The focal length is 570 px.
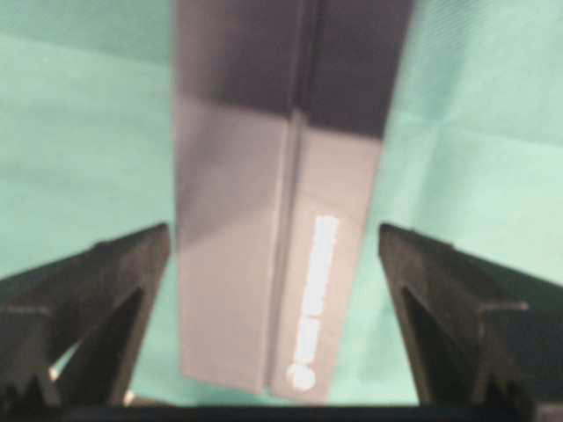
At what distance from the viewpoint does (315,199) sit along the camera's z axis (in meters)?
0.148

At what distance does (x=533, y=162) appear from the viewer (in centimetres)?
22.3

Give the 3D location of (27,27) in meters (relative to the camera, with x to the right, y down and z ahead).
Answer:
(-0.103, -0.078, 0.234)

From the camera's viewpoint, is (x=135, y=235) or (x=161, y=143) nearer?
(x=135, y=235)

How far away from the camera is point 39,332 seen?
0.283 feet

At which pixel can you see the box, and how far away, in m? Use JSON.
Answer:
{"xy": [281, 219], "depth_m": 0.154}

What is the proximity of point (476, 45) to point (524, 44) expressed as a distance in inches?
0.64

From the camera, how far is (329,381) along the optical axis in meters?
0.191

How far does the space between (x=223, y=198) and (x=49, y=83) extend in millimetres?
136

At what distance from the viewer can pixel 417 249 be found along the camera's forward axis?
0.128 metres

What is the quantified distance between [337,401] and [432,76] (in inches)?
7.84

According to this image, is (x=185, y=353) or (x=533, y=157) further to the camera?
(x=533, y=157)

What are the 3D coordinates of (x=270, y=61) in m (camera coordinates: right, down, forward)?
(-0.002, -0.036, 0.130)

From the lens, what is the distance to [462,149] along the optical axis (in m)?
0.226

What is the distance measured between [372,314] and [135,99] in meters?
0.153

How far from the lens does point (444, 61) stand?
0.208 m

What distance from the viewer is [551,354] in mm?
79

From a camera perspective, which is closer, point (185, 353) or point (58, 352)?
point (58, 352)
